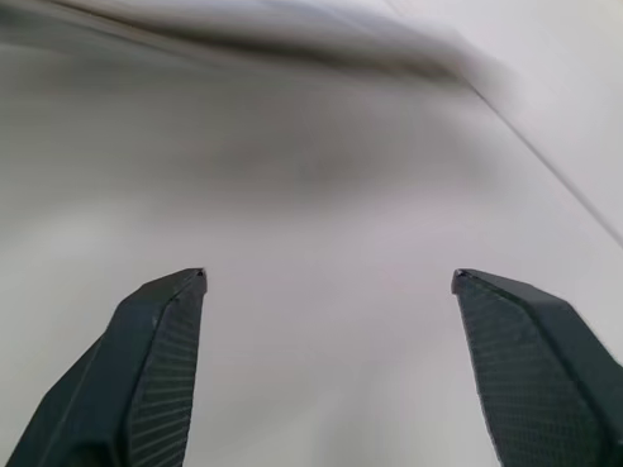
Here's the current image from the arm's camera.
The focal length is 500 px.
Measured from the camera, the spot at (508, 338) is 0.081 meters away.
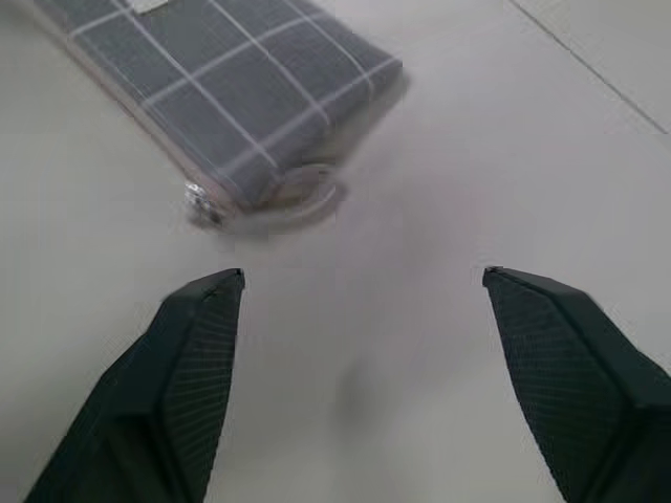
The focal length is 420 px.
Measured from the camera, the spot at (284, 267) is 0.160 meters away.
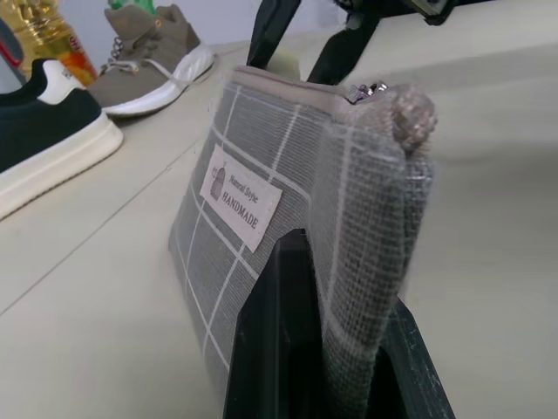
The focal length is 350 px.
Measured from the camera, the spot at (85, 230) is 0.287 meters away.
